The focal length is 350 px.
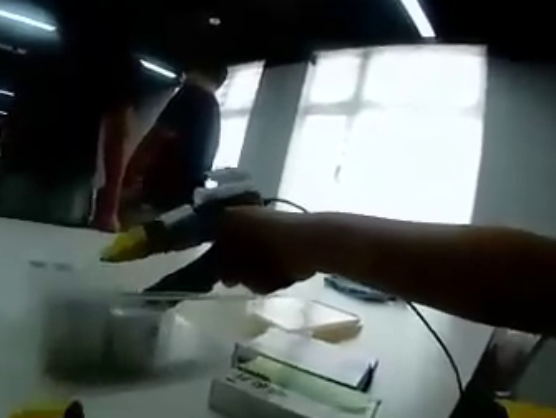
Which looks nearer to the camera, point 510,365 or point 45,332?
point 45,332

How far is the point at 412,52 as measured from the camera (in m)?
2.72

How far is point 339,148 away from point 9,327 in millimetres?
2979

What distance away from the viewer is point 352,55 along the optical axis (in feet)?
10.28

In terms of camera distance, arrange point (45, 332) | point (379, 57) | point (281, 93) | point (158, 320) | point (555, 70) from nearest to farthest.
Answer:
point (45, 332) < point (158, 320) < point (555, 70) < point (379, 57) < point (281, 93)

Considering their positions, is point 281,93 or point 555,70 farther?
point 281,93

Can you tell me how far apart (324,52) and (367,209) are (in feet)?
5.61

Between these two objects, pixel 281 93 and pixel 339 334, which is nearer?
pixel 339 334

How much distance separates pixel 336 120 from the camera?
3.12 metres

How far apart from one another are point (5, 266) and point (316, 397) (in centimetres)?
53.2

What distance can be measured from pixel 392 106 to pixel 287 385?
2867 mm

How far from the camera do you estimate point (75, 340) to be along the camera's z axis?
0.24 m

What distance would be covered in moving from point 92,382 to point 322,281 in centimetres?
92.0

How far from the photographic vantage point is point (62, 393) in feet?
0.66

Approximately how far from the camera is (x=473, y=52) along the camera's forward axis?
2346mm

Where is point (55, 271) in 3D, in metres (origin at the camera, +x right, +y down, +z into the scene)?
(-0.214, 0.054, 0.285)

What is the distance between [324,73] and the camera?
332.2 centimetres

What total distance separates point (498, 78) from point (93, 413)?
2945 millimetres

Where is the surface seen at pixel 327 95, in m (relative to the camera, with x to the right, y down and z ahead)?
(0.468, -1.100, 3.245)

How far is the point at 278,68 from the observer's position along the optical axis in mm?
3693

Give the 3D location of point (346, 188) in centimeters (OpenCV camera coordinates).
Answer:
(57.4, -17.9, 294.5)

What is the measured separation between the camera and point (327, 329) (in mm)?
516

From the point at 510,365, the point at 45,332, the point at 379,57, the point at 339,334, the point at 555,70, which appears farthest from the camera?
the point at 379,57
